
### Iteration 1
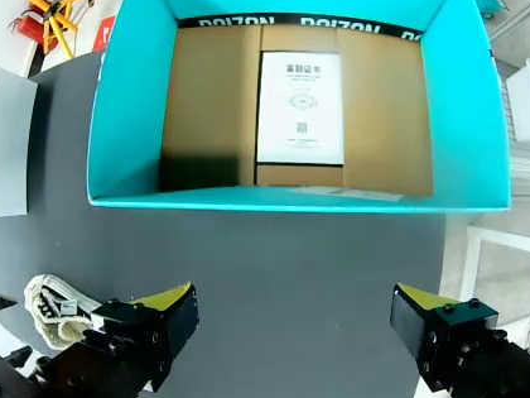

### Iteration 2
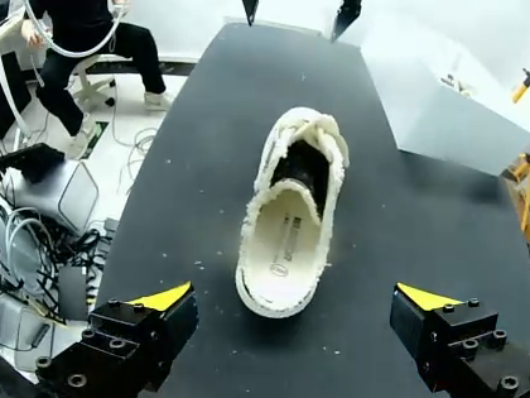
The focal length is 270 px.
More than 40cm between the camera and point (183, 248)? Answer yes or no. No
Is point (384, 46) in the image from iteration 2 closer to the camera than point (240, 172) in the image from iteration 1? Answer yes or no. No
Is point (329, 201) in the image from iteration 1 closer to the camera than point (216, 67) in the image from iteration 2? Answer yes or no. Yes
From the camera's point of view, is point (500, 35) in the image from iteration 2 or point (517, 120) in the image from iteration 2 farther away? Point (500, 35) in the image from iteration 2
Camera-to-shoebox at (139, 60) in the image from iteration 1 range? 27cm
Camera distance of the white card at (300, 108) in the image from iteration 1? 34cm
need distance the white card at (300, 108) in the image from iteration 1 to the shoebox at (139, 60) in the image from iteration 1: 22cm
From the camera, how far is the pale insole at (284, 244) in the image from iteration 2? 25cm
